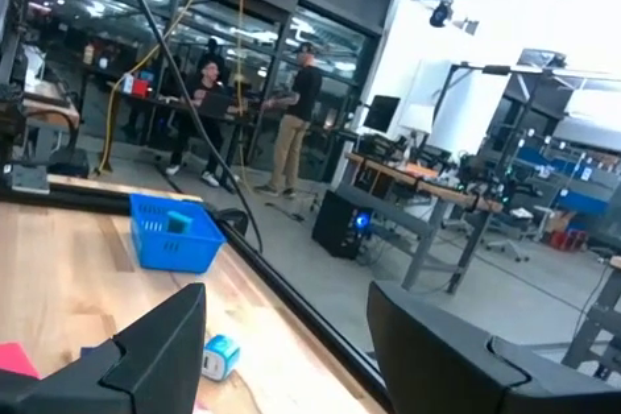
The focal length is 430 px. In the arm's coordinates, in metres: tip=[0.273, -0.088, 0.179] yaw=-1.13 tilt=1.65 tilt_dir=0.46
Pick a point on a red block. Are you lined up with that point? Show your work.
Red block: at (4, 356)
Where the gripper would land if it went straight down: below the image
Error right in the image ≈ -0.151 m
Error up in the image ≈ 0.160 m
Image right, in the arm's axes = (cos(yaw), sin(yaw)) = (cos(-1.13), sin(-1.13)) = (0.427, -0.904)
Image up, in the arm's axes = (-sin(yaw), cos(yaw)) = (0.904, 0.427)
Move = error right × image right + error up × image up = -0.151 × (0.427, -0.904) + 0.160 × (0.904, 0.427) = (0.080, 0.205) m
Target = tip + move = (0.273, -0.088) + (0.080, 0.205) = (0.353, 0.117) m
Length of the move = √(0.080² + 0.205²) = 0.220 m
Lined up (within 0.02 m)? 0.220 ≥ 0.02, so no
